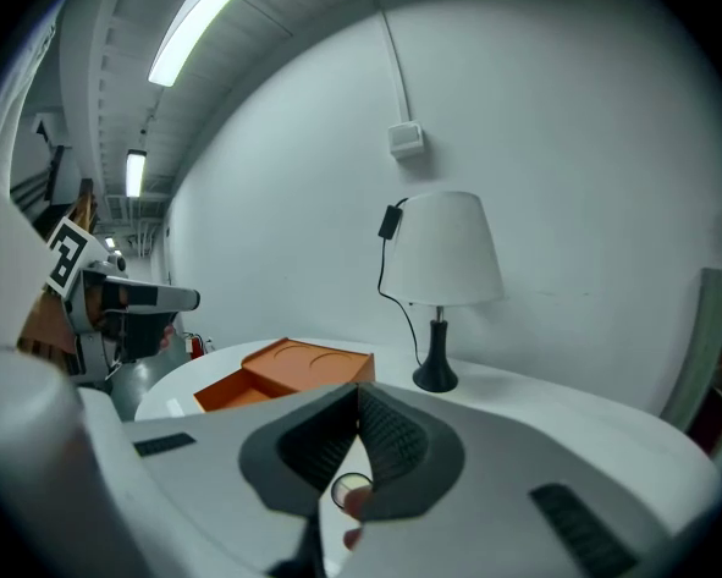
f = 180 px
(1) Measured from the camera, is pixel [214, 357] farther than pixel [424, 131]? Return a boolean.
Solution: True
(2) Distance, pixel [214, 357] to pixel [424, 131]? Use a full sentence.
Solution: As the crow flies, pixel [214, 357] to pixel [424, 131] is 911 millimeters.
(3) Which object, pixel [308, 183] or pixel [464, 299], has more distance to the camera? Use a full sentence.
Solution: Of pixel [308, 183] and pixel [464, 299], the one sitting further away is pixel [308, 183].
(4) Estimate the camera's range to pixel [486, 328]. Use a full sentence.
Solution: Seen from the camera, pixel [486, 328] lies at a depth of 400 millimeters.
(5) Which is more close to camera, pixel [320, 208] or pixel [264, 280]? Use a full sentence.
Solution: For pixel [320, 208] versus pixel [264, 280], closer to the camera is pixel [320, 208].
